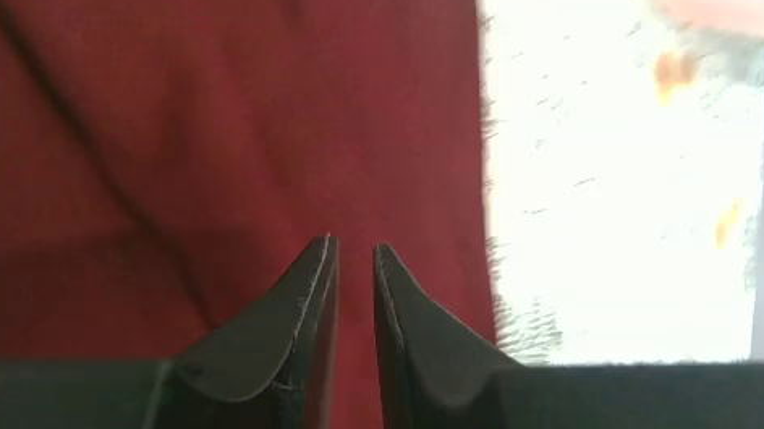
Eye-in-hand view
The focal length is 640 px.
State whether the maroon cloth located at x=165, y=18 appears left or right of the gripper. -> I'd say left.
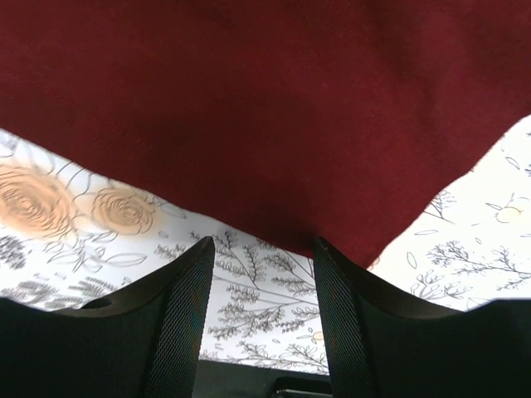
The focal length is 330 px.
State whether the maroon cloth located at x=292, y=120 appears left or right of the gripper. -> I'd say right.
